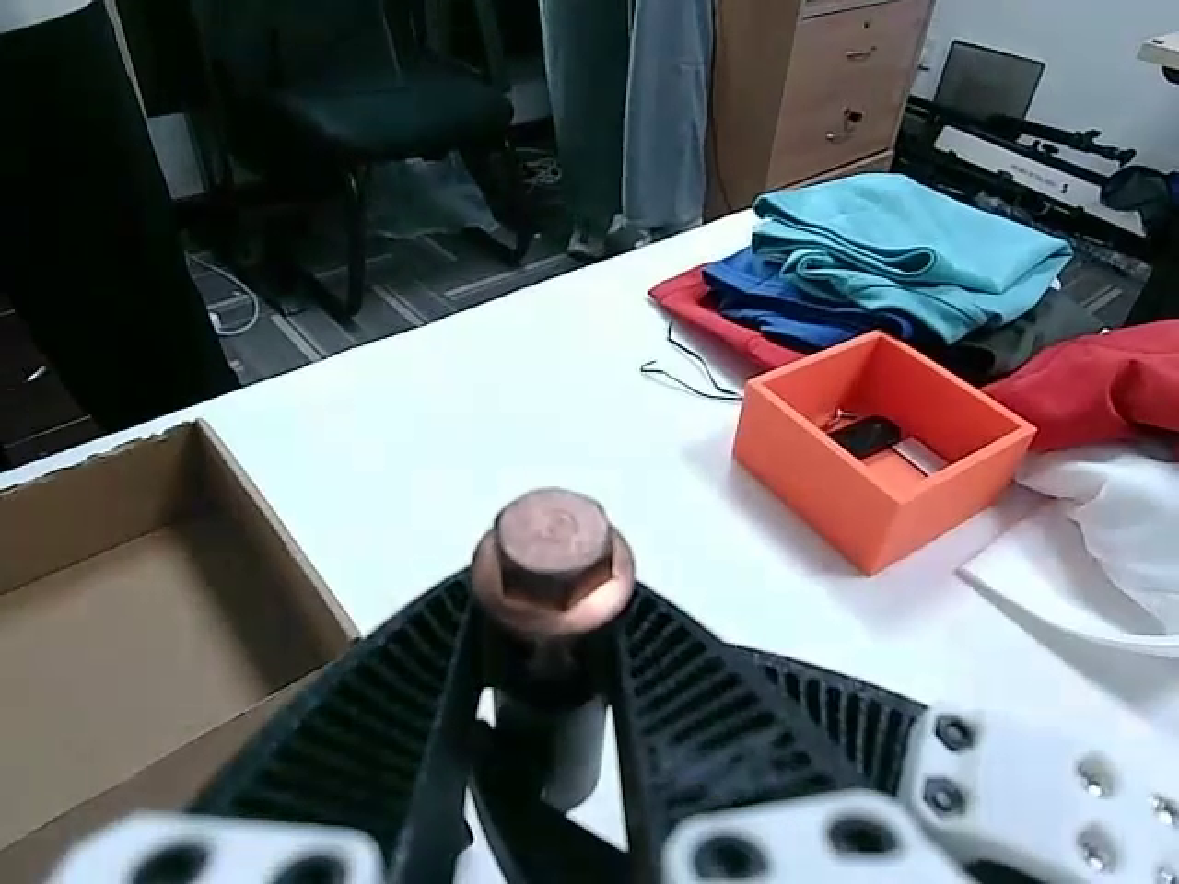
Output the position of the copper bolt relative to the camera: x, y, z in centimeters, axes x right, y up, z backward.
=> (-0.6, -1.8, -11.2)
